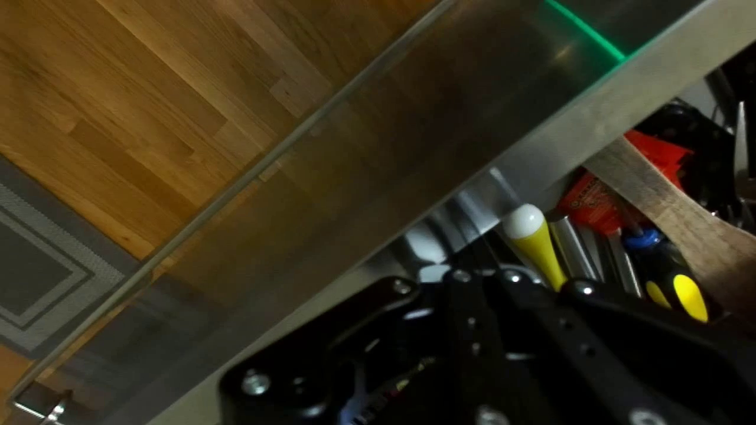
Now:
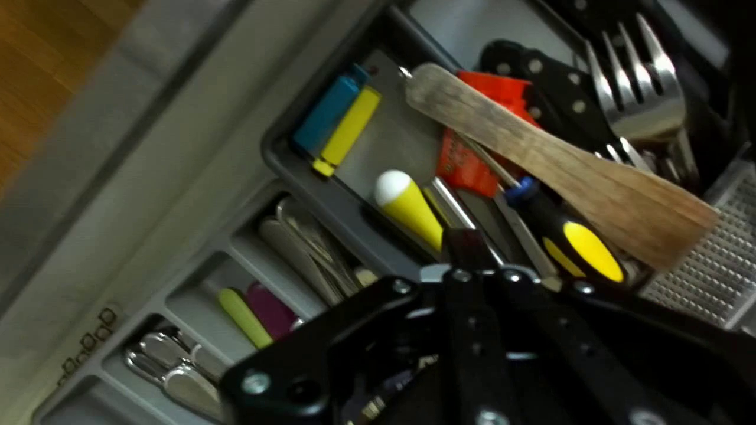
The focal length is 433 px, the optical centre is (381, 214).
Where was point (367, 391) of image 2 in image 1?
on the gripper
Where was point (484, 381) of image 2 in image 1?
on the gripper
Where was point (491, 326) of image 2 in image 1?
on the gripper
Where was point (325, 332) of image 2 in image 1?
on the gripper
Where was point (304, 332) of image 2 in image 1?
on the gripper
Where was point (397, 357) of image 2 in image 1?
on the gripper
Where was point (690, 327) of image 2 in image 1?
on the gripper
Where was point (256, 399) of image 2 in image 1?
on the gripper
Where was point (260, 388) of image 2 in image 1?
on the gripper
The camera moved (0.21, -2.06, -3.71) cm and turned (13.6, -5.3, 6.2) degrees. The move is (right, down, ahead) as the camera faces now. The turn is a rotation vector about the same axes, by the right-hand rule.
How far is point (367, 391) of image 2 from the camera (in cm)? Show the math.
Same point in image 1: it moves with the camera, so can't triangulate
Estimated depth: about 11.3 cm
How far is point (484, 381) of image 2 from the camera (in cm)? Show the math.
Same point in image 1: it moves with the camera, so can't triangulate
Estimated depth: about 7.8 cm
